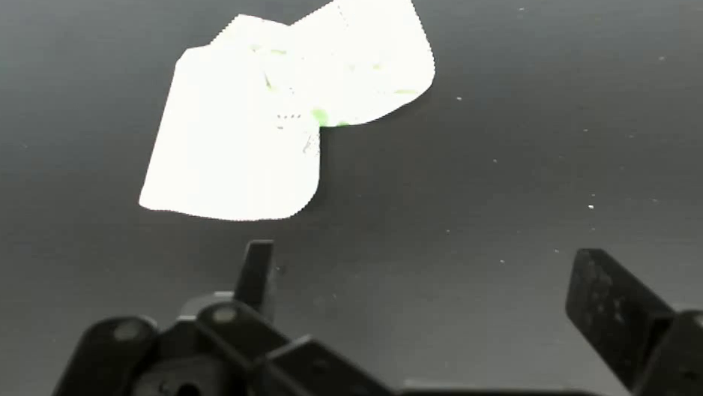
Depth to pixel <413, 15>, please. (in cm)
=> 40.3 cm
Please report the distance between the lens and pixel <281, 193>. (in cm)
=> 45.2 cm
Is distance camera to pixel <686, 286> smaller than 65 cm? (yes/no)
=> yes
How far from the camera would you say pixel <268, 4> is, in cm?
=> 40.2 cm
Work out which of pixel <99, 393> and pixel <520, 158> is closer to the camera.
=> pixel <99, 393>
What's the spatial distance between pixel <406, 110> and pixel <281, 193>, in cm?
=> 12.1 cm
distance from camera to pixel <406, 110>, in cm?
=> 43.3 cm
